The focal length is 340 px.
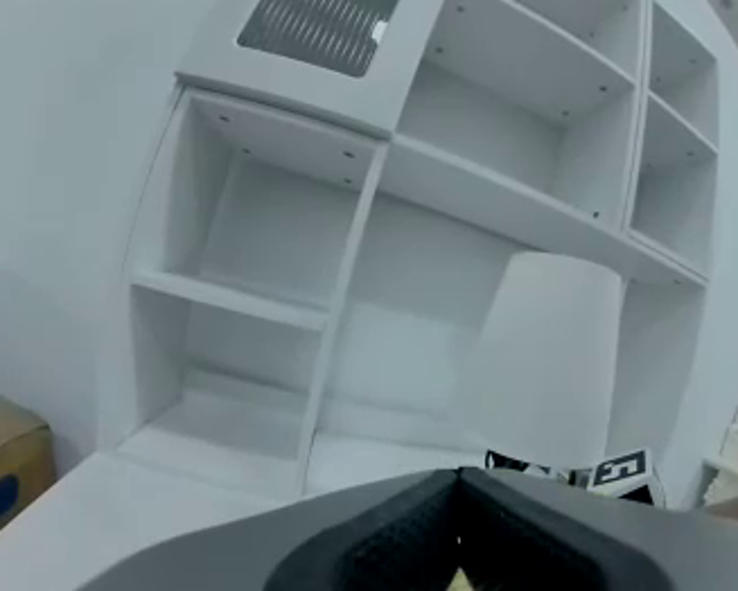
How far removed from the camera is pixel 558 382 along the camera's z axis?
0.243 m

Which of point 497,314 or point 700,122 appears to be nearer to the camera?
point 497,314

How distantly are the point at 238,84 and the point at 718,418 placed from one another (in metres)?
1.704

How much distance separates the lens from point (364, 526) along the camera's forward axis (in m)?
0.072

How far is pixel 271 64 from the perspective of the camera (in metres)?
0.403

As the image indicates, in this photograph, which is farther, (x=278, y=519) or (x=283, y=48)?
(x=283, y=48)

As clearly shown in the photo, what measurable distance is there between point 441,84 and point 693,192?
2.112 ft

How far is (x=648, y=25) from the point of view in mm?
461

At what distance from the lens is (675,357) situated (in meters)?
0.541

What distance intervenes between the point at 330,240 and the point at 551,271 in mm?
467

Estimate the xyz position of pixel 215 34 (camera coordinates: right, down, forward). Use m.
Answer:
(-0.219, -0.338, 0.394)

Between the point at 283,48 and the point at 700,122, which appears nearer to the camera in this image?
the point at 283,48

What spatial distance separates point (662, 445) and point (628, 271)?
40.8 cm

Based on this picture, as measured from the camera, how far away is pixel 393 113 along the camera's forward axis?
0.419 metres

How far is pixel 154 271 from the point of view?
17.78 inches

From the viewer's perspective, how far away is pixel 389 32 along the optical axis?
41.3 centimetres

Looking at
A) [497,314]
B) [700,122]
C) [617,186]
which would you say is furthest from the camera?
[700,122]

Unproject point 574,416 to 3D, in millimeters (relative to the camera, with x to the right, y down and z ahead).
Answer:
(165, 101, 235)

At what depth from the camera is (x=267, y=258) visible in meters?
0.653

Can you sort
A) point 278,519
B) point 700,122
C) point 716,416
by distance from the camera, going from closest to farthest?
1. point 278,519
2. point 700,122
3. point 716,416

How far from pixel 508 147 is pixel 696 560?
2.635 feet

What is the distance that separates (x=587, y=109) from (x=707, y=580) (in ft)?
2.745

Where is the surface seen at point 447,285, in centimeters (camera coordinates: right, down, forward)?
(16.3, -2.2, 70.0)
